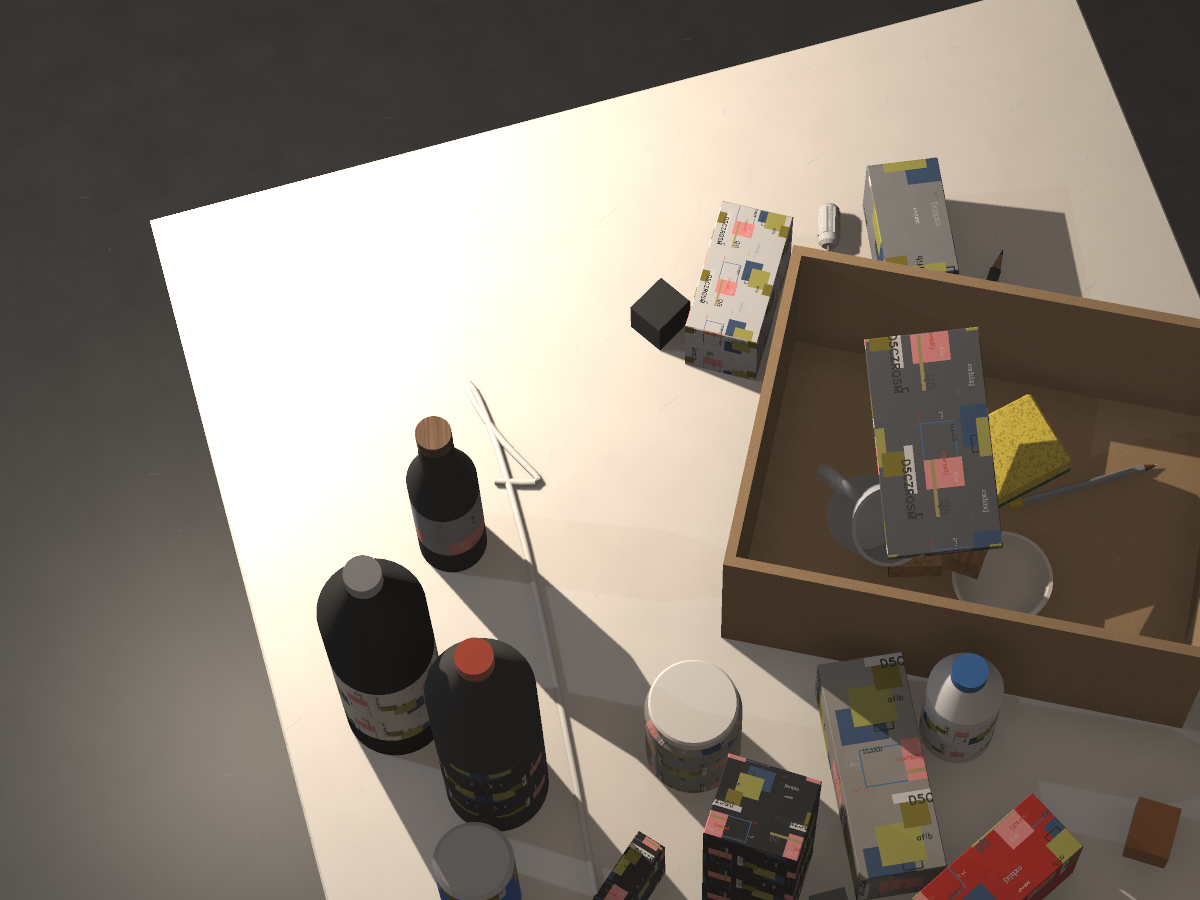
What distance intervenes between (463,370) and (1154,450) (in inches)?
24.40

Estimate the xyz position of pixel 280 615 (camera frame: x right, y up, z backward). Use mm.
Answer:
(-278, -144, -2669)

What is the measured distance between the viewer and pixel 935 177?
107.92 inches

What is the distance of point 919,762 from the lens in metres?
2.531

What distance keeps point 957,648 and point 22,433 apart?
1375 millimetres

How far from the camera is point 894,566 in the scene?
2641 mm

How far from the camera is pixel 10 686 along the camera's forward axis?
339.2 centimetres

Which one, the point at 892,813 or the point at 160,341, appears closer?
the point at 892,813

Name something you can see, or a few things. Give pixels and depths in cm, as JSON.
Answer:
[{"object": "jar", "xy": [692, 725], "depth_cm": 248.8}, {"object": "box", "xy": [759, 833], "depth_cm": 237.1}]

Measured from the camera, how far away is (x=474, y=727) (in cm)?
236.1

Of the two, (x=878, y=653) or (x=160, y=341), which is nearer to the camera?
(x=878, y=653)

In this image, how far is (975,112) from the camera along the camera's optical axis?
2854mm

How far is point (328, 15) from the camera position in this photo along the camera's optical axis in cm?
373.4

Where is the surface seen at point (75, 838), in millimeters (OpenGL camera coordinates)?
(-568, -421, -3319)

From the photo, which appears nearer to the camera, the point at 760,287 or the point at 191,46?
the point at 760,287

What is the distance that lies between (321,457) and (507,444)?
16.7cm

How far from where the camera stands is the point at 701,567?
2677 millimetres

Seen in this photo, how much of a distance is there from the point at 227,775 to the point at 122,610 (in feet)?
0.761
